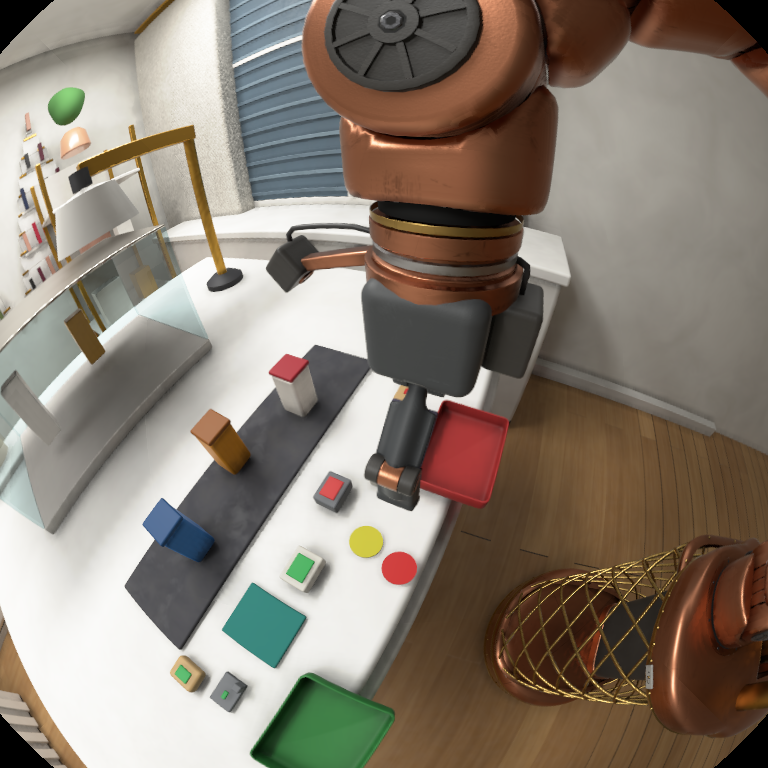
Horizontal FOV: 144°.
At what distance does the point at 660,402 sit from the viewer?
1.454m

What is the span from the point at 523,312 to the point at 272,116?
204.9 centimetres

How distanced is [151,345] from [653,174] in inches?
81.86

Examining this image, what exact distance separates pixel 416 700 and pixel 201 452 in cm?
113.9

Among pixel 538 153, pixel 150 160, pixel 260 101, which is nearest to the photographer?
pixel 538 153

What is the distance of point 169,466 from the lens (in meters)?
0.452

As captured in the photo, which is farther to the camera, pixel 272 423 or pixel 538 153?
pixel 272 423

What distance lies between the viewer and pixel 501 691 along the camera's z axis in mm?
661

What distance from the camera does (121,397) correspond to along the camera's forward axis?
0.536 metres

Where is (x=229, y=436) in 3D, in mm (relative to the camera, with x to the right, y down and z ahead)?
(-226, 77, 402)

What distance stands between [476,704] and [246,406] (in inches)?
50.88

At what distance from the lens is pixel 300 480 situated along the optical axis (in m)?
0.443

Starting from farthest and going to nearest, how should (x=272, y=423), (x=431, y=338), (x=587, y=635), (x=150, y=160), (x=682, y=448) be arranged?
(x=150, y=160)
(x=682, y=448)
(x=587, y=635)
(x=272, y=423)
(x=431, y=338)

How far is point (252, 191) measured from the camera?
1678 mm

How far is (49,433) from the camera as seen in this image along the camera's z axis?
0.382 meters

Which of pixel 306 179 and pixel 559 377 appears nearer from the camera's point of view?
pixel 306 179

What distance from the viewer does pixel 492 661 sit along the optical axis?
67.9 cm

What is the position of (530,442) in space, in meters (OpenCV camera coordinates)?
(0.768, 0.307, 1.455)

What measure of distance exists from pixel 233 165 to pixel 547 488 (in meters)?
2.593

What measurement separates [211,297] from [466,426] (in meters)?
0.892

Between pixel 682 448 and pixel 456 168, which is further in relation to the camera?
pixel 682 448

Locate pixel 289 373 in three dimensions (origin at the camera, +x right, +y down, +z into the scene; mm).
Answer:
(-146, -16, 455)

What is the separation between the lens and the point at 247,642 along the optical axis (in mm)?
263
